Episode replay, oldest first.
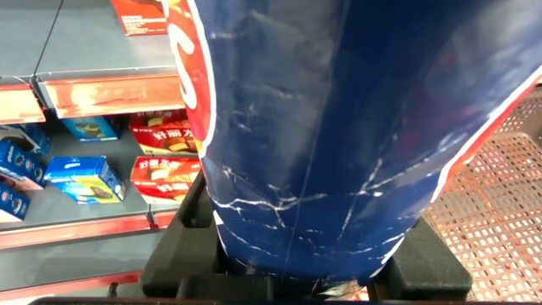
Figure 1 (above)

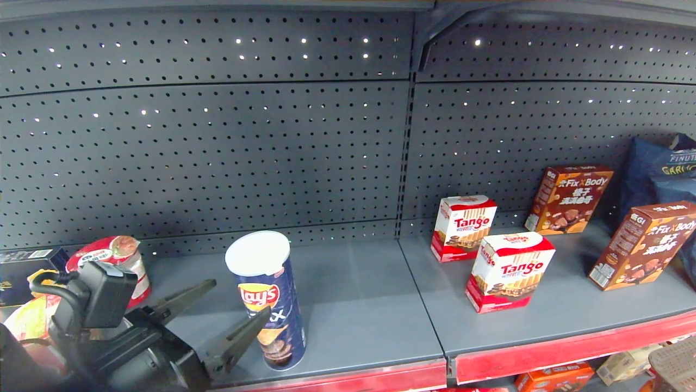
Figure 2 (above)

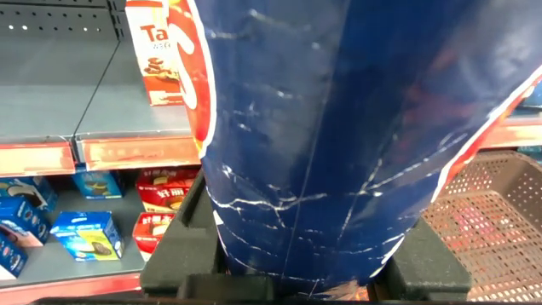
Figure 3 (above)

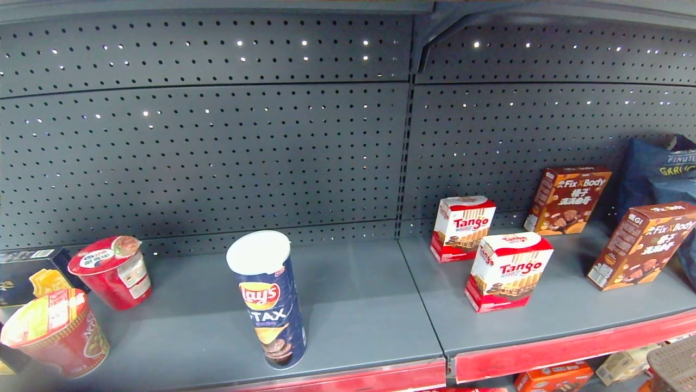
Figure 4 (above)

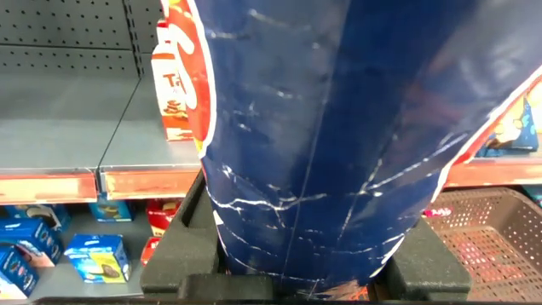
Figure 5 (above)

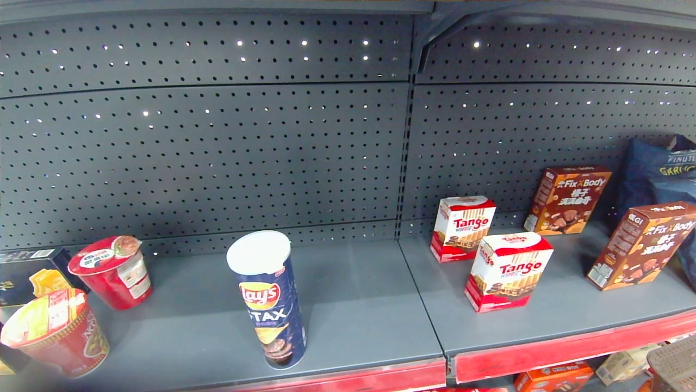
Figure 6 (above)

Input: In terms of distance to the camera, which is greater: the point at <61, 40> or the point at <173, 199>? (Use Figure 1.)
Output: point at <173, 199>
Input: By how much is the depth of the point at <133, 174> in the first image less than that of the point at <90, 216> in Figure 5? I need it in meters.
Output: 0.200
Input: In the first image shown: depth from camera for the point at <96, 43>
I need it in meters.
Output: 0.308
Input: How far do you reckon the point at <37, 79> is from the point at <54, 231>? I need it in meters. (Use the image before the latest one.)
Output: 0.388
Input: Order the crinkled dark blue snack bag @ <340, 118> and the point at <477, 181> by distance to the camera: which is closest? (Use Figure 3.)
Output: crinkled dark blue snack bag @ <340, 118>
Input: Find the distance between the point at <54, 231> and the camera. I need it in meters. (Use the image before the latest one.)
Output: 0.700
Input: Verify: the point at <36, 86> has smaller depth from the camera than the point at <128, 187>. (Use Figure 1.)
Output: yes
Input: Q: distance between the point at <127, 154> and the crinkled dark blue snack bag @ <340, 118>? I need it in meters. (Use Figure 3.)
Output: 0.369
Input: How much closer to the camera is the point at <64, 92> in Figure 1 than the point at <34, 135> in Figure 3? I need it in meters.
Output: 0.048
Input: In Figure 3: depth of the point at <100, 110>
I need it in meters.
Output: 0.378
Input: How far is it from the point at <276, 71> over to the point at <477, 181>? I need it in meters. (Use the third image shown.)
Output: 0.639
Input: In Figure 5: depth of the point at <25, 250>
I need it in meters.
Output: 0.599
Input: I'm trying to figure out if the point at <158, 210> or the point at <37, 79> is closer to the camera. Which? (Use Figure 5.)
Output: point at <37, 79>
